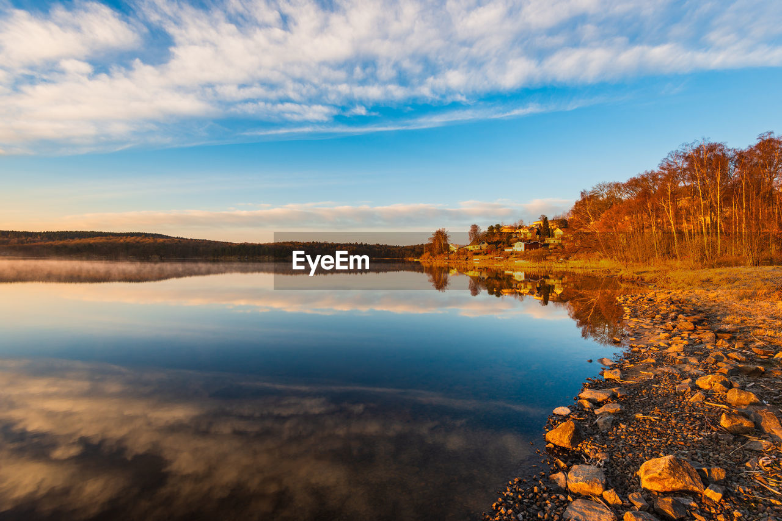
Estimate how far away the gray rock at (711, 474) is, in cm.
443.0
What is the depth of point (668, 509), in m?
3.963
